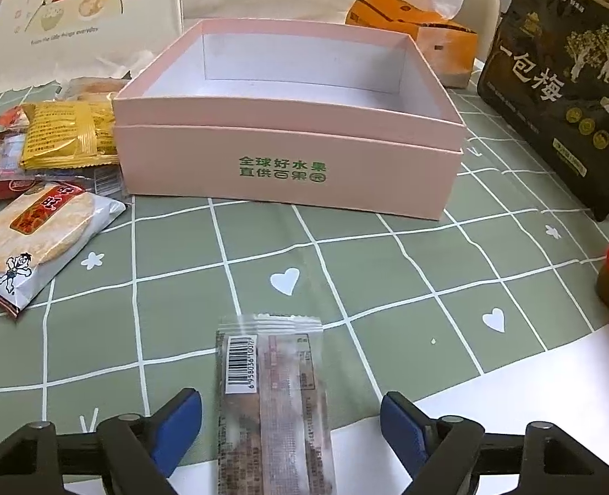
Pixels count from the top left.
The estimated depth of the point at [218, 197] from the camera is 25.0 centimeters.
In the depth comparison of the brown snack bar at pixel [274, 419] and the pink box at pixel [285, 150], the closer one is the brown snack bar.
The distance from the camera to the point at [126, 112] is 21.0 centimeters.
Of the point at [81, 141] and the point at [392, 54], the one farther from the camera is the point at [392, 54].
